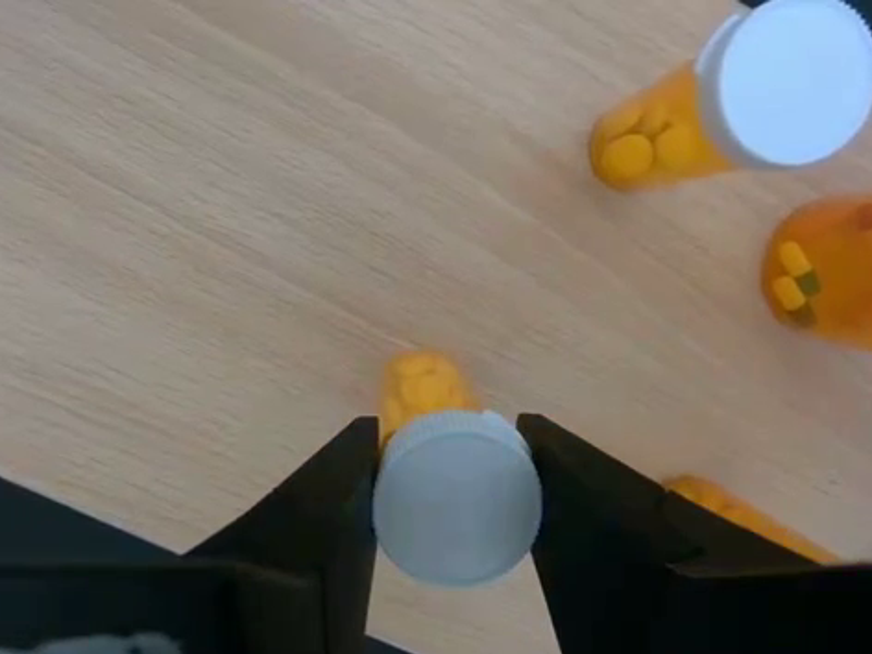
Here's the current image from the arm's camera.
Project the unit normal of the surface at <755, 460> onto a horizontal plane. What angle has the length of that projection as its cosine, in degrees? 90 deg
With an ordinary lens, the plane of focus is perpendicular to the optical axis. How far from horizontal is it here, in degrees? 9 deg
